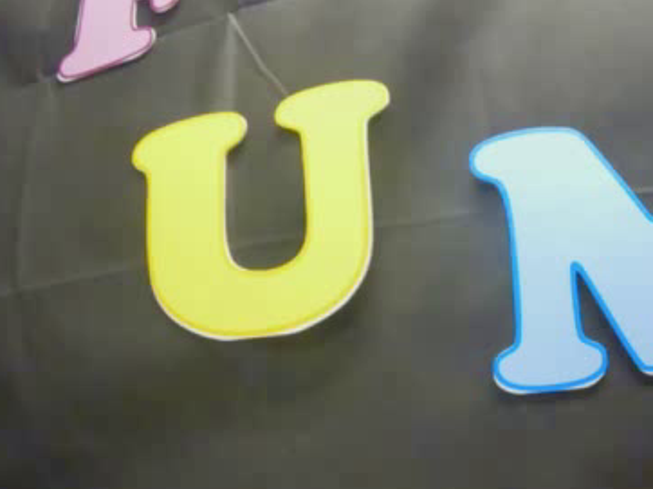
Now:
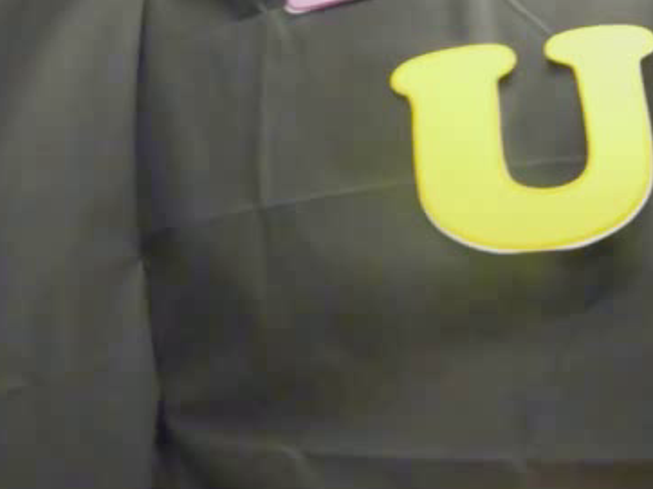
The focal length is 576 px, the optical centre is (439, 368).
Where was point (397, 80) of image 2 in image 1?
[138, 155]
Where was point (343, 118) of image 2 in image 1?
[94, 194]
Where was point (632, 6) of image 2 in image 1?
[375, 56]
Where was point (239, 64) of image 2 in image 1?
[12, 136]
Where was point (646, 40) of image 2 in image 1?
[379, 96]
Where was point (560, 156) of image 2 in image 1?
[280, 233]
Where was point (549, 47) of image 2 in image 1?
[279, 112]
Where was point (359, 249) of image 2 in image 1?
[101, 333]
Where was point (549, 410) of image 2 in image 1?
out of view
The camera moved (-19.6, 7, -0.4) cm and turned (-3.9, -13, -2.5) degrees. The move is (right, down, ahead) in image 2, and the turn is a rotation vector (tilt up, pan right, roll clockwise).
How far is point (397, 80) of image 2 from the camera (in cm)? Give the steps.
In image 1: (138, 155)
Lens distortion: too large to triangulate
Estimated depth: about 79.7 cm
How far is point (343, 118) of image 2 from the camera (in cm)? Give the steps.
In image 1: (94, 194)
Lens distortion: too large to triangulate
Estimated depth: about 83.2 cm
